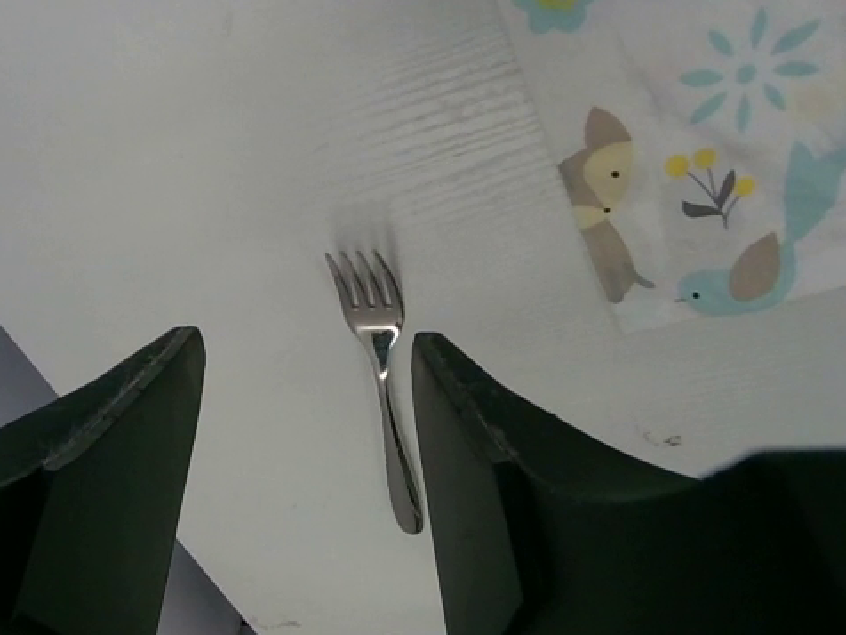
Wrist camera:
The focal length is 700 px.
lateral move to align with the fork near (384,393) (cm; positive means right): 2.9
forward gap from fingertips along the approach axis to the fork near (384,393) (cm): 7.4
